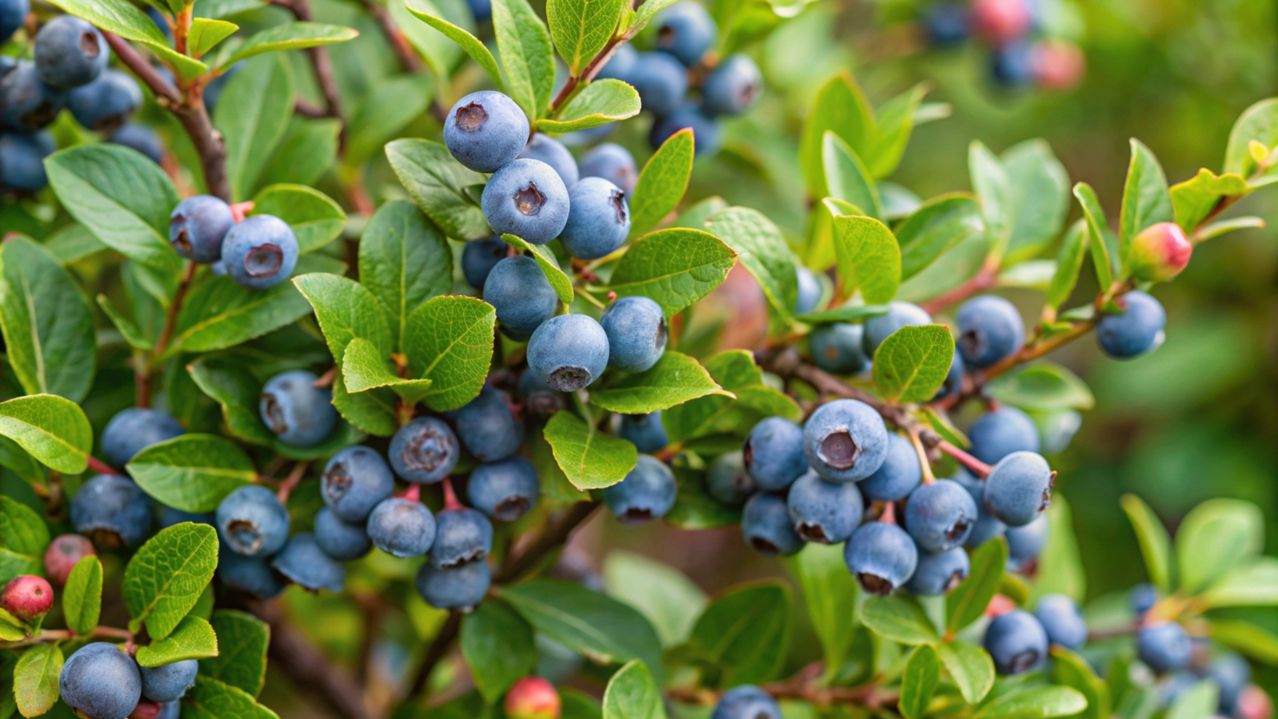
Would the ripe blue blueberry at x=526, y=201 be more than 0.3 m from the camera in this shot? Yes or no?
no
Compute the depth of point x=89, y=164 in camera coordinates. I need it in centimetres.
21.6 cm
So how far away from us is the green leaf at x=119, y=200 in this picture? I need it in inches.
8.5 in
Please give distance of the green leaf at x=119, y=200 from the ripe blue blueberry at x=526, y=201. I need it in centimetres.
7.4 cm
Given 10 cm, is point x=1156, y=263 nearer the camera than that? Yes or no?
no
